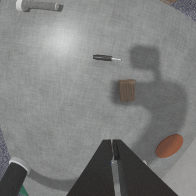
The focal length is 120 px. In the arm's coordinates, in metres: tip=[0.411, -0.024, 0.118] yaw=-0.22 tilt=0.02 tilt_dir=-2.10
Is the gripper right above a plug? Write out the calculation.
Plug: pixel (104, 57)
Where the gripper would land: (102, 77)
Gap right in the image ≈ 0.003 m
Gap up in the image ≈ 0.039 m
Image right, in the arm's axes = (cos(yaw), sin(yaw)) = (cos(-0.22), sin(-0.22)) = (0.976, -0.218)
Image up, in the arm's axes = (-sin(yaw), cos(yaw)) = (0.218, 0.976)
Move = gap right × image right + gap up × image up = 0.003 × (0.976, -0.218) + 0.039 × (0.218, 0.976) = (0.011, 0.037) m
New position = tip + move = (0.411, -0.024) + (0.011, 0.037) = (0.422, 0.013) m
Length of the move = √(0.011² + 0.037²) = 0.039 m
Lined up (within 0.02 m)? 0.039 ≥ 0.02, so no
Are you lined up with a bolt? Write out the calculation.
Bolt: pixel (26, 4)
Where the gripper would land: (102, 77)
Gap right in the image ≈ -0.139 m
Gap up in the image ≈ 0.152 m
Image right, in the arm's axes = (cos(yaw), sin(yaw)) = (cos(-0.22), sin(-0.22)) = (0.976, -0.218)
Image up, in the arm's axes = (-sin(yaw), cos(yaw)) = (0.218, 0.976)
Move = gap right × image right + gap up × image up = -0.139 × (0.976, -0.218) + 0.152 × (0.218, 0.976) = (-0.103, 0.179) m
New position = tip + move = (0.411, -0.024) + (-0.103, 0.179) = (0.308, 0.155) m
Length of the move = √((-0.103)² + 0.179²) = 0.207 m
Lined up (within 0.02 m)? 0.207 ≥ 0.02, so no
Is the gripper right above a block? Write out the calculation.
Block: pixel (127, 90)
Where the gripper would land: (102, 77)
Gap right in the image ≈ 0.046 m
Gap up in the image ≈ -0.018 m
Image right, in the arm's axes = (cos(yaw), sin(yaw)) = (cos(-0.22), sin(-0.22)) = (0.976, -0.218)
Image up, in the arm's axes = (-sin(yaw), cos(yaw)) = (0.218, 0.976)
Move = gap right × image right + gap up × image up = 0.046 × (0.976, -0.218) + (-0.018) × (0.218, 0.976) = (0.041, -0.028) m
New position = tip + move = (0.411, -0.024) + (0.041, -0.028) = (0.452, -0.052) m
Length of the move = √(0.041² + (-0.028)²) = 0.050 m
Lined up (within 0.02 m)? 0.050 ≥ 0.02, so no
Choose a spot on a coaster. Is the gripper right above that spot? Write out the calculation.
Coaster: pixel (169, 146)
Where the gripper would land: (102, 77)
Gap right in the image ≈ 0.209 m
Gap up in the image ≈ -0.190 m
Image right, in the arm's axes = (cos(yaw), sin(yaw)) = (cos(-0.22), sin(-0.22)) = (0.976, -0.218)
Image up, in the arm's axes = (-sin(yaw), cos(yaw)) = (0.218, 0.976)
Move = gap right × image right + gap up × image up = 0.209 × (0.976, -0.218) + (-0.190) × (0.218, 0.976) = (0.163, -0.231) m
New position = tip + move = (0.411, -0.024) + (0.163, -0.231) = (0.574, -0.255) m
Length of the move = √(0.163² + (-0.231)²) = 0.283 m
Lined up (within 0.02 m)? 0.283 ≥ 0.02, so no
